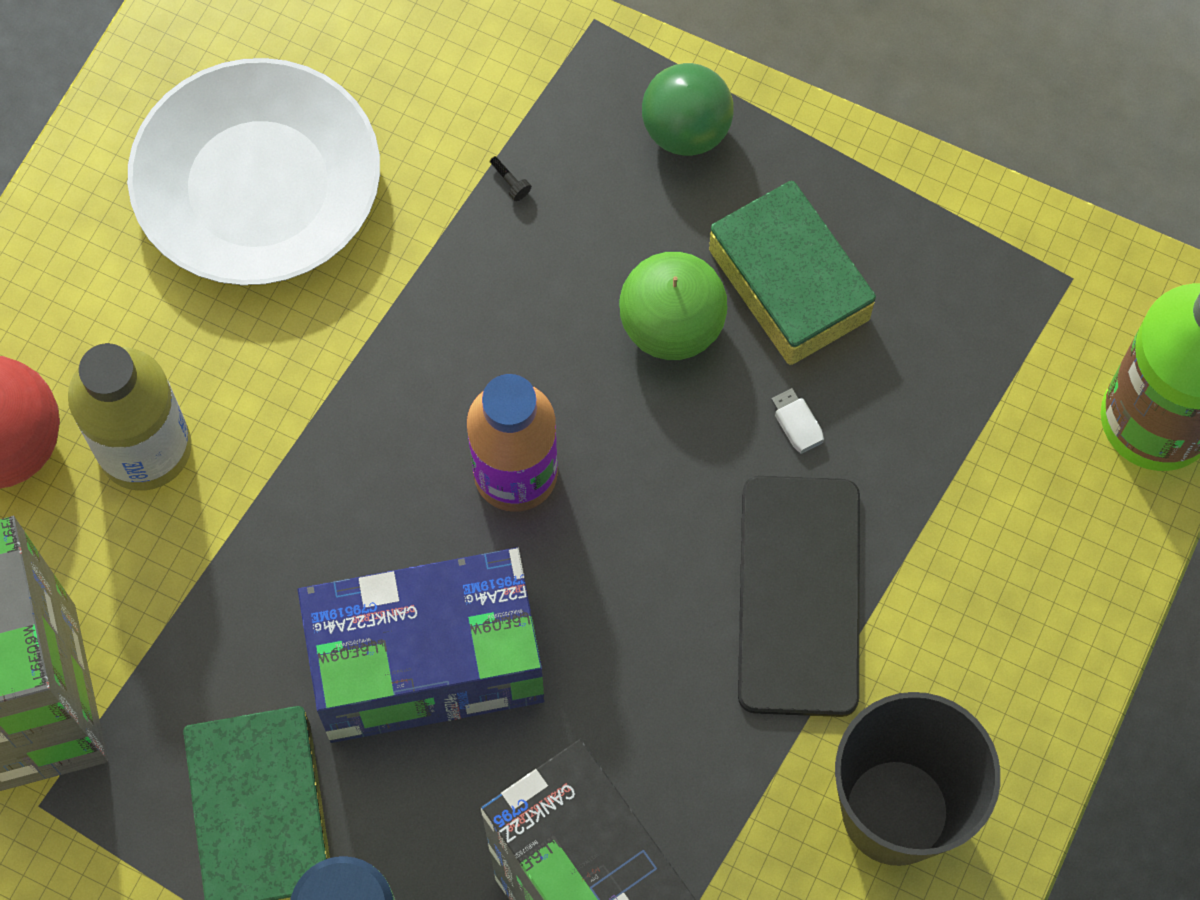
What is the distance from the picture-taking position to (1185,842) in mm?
2186

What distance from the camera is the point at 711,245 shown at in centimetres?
149.9

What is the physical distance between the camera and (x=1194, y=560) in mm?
2278

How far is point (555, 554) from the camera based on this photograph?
4.732 feet

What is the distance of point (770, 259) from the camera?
147.2 centimetres

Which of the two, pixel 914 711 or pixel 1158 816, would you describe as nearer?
pixel 914 711

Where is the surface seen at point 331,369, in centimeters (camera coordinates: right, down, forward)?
(-16.3, -4.9, 148.3)

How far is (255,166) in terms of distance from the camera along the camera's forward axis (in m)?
1.53

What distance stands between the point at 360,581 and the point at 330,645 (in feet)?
0.13

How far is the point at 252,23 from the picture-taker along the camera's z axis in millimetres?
1566

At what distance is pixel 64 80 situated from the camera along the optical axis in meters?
2.45

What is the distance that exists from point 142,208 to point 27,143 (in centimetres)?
98.6

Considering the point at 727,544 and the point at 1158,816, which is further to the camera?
the point at 1158,816

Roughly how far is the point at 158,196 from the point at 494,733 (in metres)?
0.40

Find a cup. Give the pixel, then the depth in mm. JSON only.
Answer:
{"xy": [915, 777], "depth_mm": 1392}

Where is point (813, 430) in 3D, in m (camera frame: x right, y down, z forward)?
(0.127, -0.012, 1.460)

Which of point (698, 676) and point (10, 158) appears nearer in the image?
point (698, 676)

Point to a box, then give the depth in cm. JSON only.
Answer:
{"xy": [421, 645], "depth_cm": 134.5}

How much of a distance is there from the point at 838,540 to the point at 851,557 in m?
0.01
